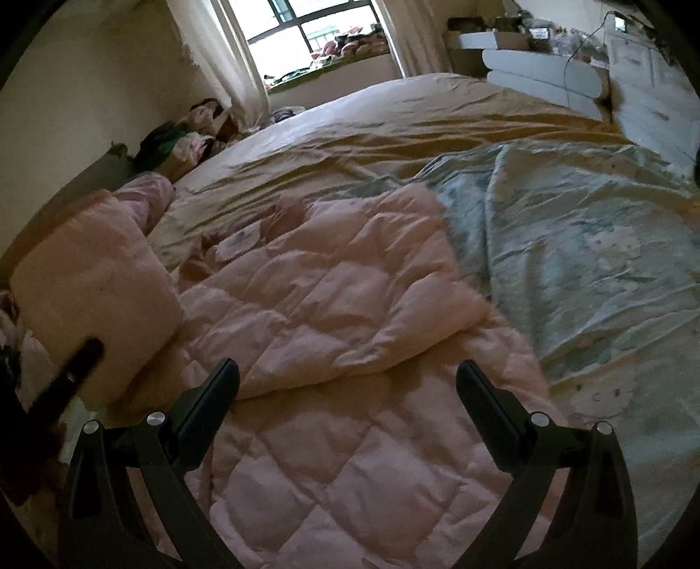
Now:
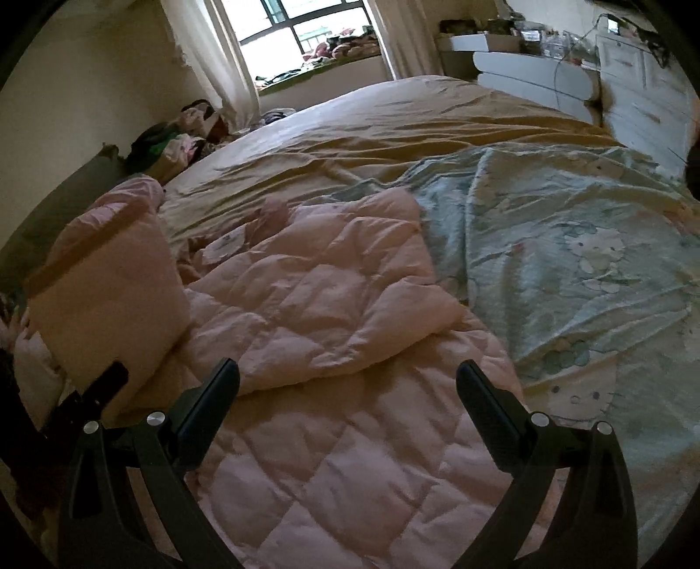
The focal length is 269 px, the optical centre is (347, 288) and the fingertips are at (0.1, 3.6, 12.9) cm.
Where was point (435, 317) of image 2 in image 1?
[461, 314]
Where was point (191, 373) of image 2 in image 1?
[205, 372]
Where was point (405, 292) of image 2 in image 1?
[430, 289]
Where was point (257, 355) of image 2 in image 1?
[278, 353]
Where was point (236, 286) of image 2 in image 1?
[252, 282]
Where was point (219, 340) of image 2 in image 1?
[236, 338]
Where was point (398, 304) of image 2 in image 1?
[424, 301]
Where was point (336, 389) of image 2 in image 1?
[360, 388]
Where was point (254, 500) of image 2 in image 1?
[272, 504]
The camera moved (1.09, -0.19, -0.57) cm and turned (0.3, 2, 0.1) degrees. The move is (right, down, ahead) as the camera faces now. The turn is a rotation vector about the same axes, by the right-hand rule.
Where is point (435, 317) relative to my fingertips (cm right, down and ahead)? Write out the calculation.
In image 1: (461, 314)
Lens distortion: too large to triangulate
Depth ≈ 18.3 cm
Right of the camera ≈ 6.2 cm
Down from the camera ≈ 2.1 cm
Offset = (right, down, depth) − fingertips = (6.2, 2.1, 18.3) − (0.1, 3.6, 12.9) = (6.1, -1.5, 5.4) cm
Between the fingers? no
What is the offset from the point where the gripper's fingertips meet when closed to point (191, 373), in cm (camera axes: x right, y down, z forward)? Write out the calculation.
In image 1: (205, 372)
Lens distortion: too large to triangulate
Depth ≈ 21.1 cm
Right of the camera ≈ -14.6 cm
Down from the camera ≈ 7.9 cm
Offset = (right, down, depth) − fingertips = (-14.6, 7.9, 21.1) − (0.1, 3.6, 12.9) = (-14.7, 4.3, 8.2) cm
Between the fingers? no
